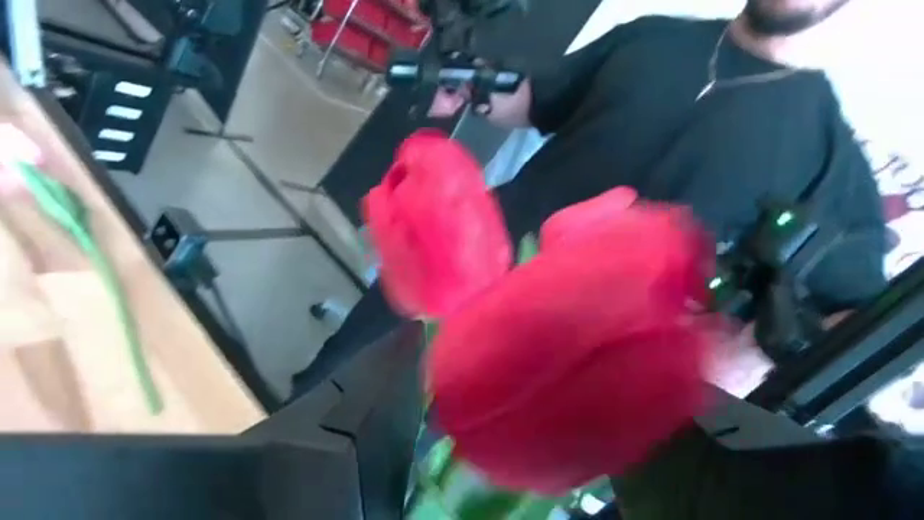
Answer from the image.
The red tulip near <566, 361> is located 4.0 cm from the end effector's fingertips.
